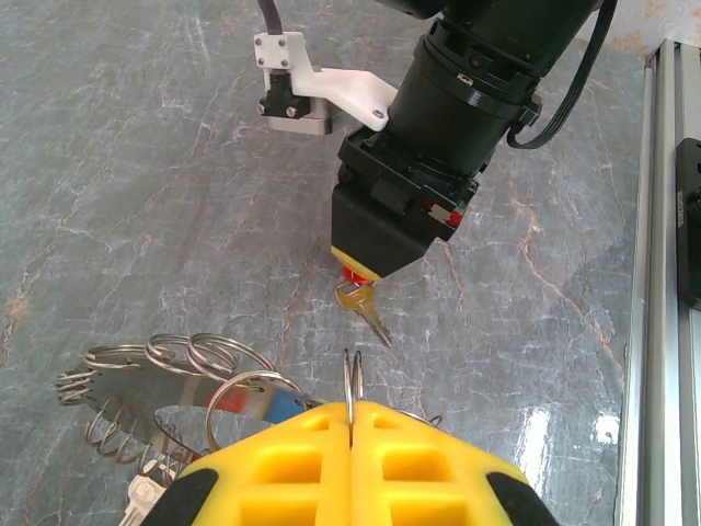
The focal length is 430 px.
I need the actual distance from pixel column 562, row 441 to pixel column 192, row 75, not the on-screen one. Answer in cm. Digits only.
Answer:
42.0
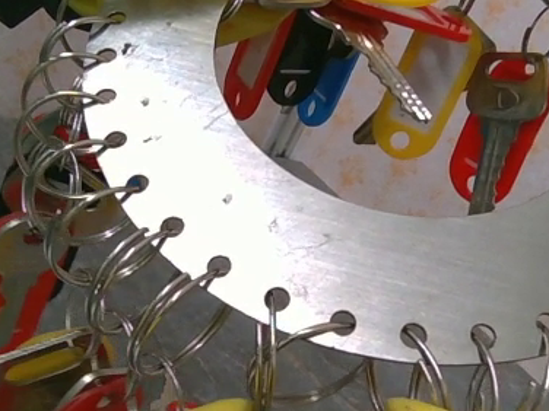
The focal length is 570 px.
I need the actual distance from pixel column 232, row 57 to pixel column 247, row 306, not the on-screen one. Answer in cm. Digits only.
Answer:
8.6
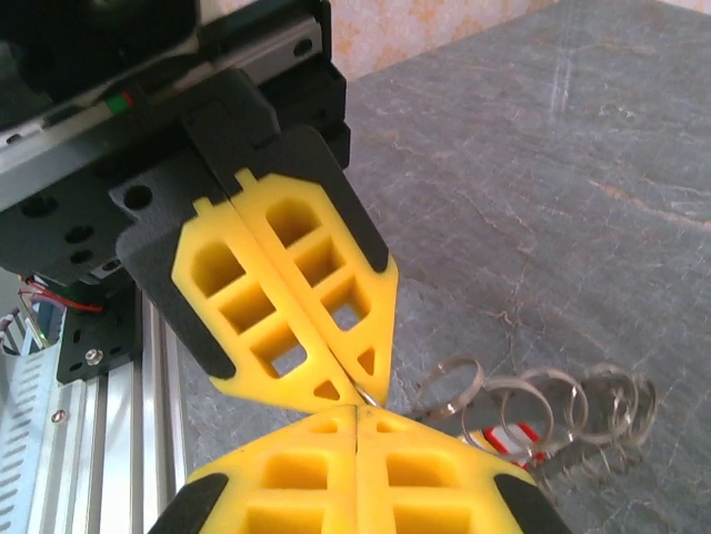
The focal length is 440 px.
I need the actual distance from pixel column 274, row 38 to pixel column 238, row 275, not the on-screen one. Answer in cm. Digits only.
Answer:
6.4
